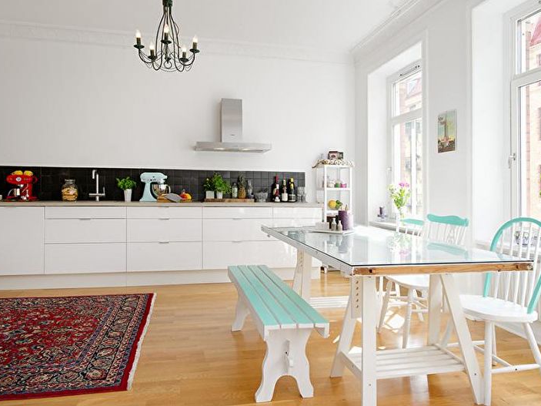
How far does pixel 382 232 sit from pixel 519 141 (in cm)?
137

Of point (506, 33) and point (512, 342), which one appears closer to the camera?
point (512, 342)

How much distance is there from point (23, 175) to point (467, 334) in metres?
4.59

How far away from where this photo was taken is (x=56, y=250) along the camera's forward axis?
4507 millimetres

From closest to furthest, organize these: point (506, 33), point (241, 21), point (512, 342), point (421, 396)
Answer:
1. point (421, 396)
2. point (512, 342)
3. point (506, 33)
4. point (241, 21)

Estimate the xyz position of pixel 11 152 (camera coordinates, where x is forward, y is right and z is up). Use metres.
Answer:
(4.94, -2.85, 0.55)

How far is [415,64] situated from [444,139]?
1353 mm

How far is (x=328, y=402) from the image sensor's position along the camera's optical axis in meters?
2.14

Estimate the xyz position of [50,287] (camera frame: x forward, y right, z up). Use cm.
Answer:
(458, -225, -86)

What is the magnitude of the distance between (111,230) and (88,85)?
1.74m

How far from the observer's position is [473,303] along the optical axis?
231 centimetres

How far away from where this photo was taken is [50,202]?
455 cm

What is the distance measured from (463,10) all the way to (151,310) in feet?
11.7

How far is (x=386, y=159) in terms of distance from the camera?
18.3ft

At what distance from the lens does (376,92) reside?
18.1 ft

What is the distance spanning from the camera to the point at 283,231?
3.13 m

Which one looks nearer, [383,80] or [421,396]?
[421,396]

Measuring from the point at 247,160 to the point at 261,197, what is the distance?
49 centimetres

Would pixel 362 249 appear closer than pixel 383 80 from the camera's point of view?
Yes

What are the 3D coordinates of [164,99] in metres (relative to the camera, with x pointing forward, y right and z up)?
(5.26, -1.25, 1.21)

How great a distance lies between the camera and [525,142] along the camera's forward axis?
345cm

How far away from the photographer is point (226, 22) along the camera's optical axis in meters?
4.72

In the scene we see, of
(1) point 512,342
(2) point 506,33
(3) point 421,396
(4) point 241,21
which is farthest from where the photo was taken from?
(4) point 241,21
